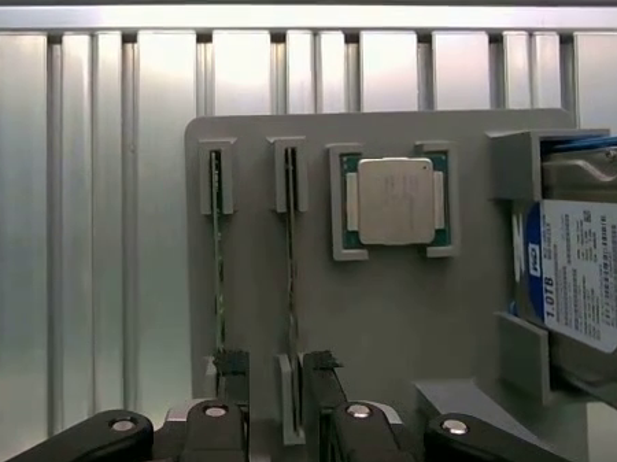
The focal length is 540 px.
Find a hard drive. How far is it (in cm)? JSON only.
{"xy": [602, 247], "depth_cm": 21.0}
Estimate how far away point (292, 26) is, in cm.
29.2
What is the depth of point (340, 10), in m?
0.293
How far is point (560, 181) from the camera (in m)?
0.237
